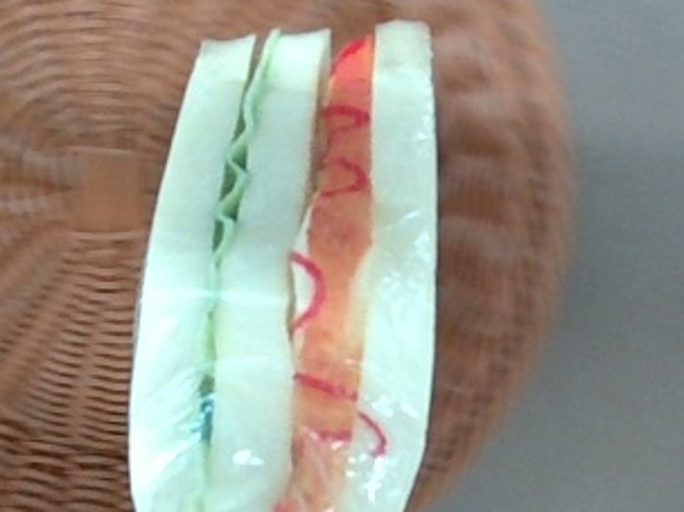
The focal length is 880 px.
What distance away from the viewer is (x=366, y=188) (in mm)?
146

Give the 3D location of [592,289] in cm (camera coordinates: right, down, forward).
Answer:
(9.3, 1.3, 32.5)

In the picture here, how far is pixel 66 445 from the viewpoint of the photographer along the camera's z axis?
343mm

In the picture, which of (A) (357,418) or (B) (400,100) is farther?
(B) (400,100)

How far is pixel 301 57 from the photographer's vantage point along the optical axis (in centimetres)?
16.9

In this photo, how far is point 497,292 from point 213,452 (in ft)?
0.528

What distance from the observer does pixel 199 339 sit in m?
0.133

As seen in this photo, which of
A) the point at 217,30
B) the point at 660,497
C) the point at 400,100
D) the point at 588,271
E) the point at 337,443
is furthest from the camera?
the point at 660,497

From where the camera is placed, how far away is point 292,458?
12.6cm

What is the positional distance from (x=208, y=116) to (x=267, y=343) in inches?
1.97

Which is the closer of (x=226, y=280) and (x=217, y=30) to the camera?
(x=226, y=280)

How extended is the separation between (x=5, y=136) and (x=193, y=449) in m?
0.213

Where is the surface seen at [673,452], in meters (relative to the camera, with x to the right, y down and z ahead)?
(0.131, 0.078, 0.343)

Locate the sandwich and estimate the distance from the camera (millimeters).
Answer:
[285, 395], 129 millimeters

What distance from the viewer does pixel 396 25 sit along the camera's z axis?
0.565 ft

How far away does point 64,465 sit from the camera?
0.338 meters

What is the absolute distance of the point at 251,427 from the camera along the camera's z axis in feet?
0.417

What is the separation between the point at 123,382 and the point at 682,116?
224mm
